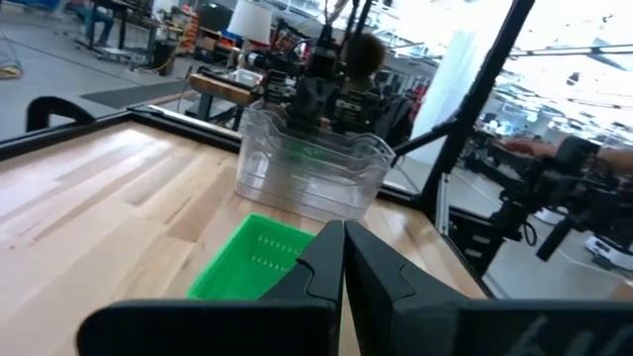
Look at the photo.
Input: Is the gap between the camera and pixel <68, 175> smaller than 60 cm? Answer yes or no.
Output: Yes
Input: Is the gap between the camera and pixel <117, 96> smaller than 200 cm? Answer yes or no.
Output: No
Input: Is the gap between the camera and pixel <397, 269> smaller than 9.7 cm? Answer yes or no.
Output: Yes
